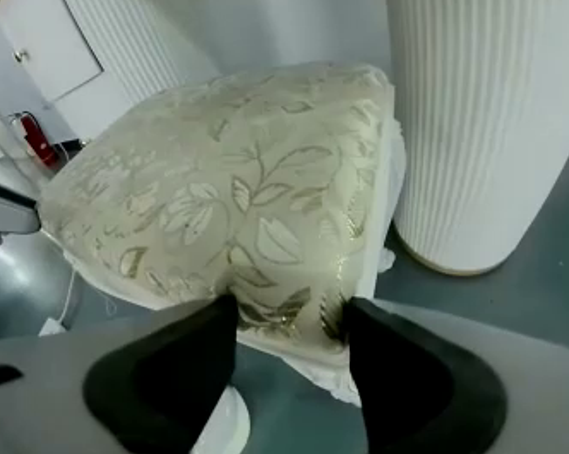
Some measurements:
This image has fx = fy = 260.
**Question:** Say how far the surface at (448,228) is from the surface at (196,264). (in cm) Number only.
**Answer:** 38.5

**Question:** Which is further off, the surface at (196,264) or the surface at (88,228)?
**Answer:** surface at (88,228)

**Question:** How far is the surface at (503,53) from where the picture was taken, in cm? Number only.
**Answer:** 15.5

